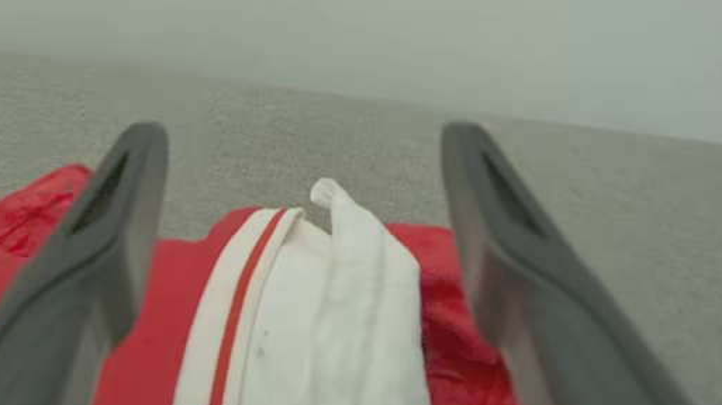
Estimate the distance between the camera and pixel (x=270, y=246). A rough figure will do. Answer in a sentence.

It's roughly 23 cm from the lens.

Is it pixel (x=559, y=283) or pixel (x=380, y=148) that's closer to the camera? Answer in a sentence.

That would be pixel (x=559, y=283).

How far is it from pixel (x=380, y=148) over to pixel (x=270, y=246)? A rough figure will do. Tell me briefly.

Around 16 cm.

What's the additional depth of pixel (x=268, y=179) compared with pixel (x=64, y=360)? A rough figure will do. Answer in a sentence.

It's 25 cm deeper.

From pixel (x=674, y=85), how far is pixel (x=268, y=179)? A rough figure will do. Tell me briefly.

Roughly 42 cm.

